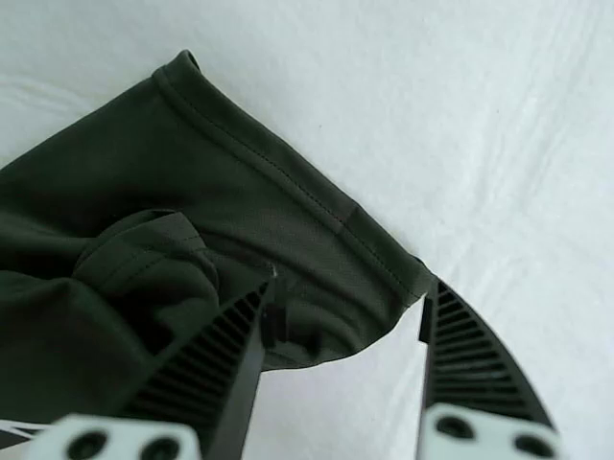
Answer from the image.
Input: Does pixel 504,305 lie farther from the camera than the dark green shirt at 145,241? Answer yes or no.
Output: Yes.
Input: How far is pixel 559,287 from where the picture was taken?
Output: It's roughly 20.3 cm from the lens.
Input: Measure the dark green shirt at 145,241 to pixel 503,85, straight line.
Output: roughly 16.0 cm
Input: how far apart pixel 103,390 and pixel 324,128
Output: approx 14.6 cm
Input: What's the camera depth reading for pixel 503,85?
Output: Approximately 18.2 cm.
Input: Please report the distance between the lens and pixel 174,278.
Output: 17.4 cm.
Input: Tell me the distance from the viewpoint to pixel 324,128.
Output: Depth: 19.0 cm.
Input: Give the depth of pixel 309,156 relative to the camera.
Output: Approximately 19.3 cm.
